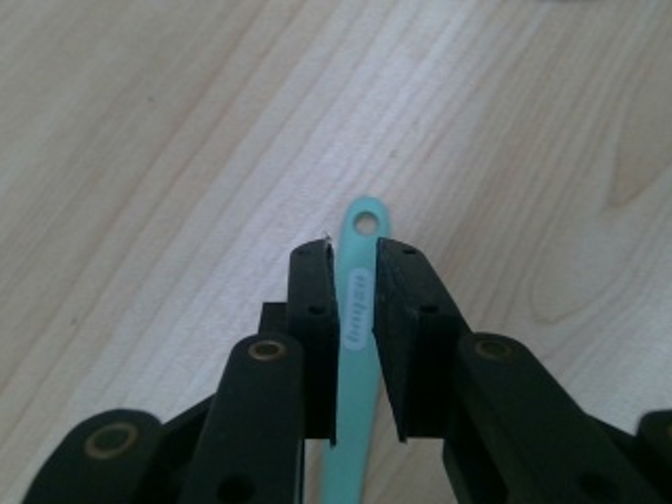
Operator: What's the camera's distance to the point at (234, 240)? No need to be exact.
Robot: 151 mm
Operator: Less than 70 mm between the lens and the teal utensil at (355, 316)? (yes/no)
Robot: No
Operator: So is the point at (1, 297) further from the camera than 80 mm, would you say? (yes/no)
Robot: Yes
Operator: the point at (547, 259) further than 200 mm from cam
(yes/no)
Robot: No
Operator: How much distance separates the camera from the point at (458, 286)? No need to be exact.
Robot: 147 mm
Operator: From this vantage point, how far off is the point at (280, 26)? No need to be exact.
Robot: 155 mm
Operator: If I'm looking through this camera, how far away is the point at (265, 208)? No need to be exact.
Robot: 151 mm
Operator: Distance from the point at (547, 259) to the teal utensil at (355, 316)? No need to be exact.
Robot: 63 mm
